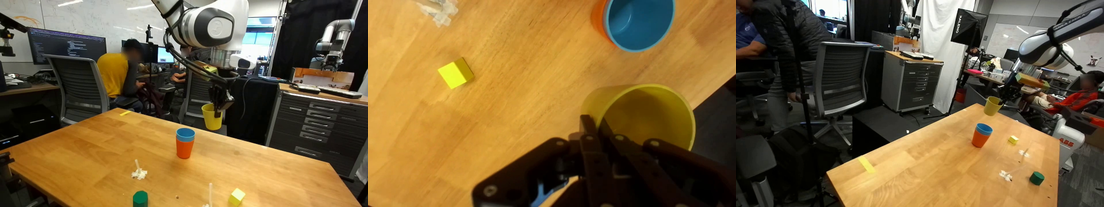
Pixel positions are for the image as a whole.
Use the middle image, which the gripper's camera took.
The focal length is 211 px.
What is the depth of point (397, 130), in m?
0.37
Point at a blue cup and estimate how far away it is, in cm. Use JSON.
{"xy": [636, 25], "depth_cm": 29.8}
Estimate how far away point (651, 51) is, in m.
0.36
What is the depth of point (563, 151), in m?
0.12
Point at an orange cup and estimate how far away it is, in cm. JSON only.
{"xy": [598, 20], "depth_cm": 27.0}
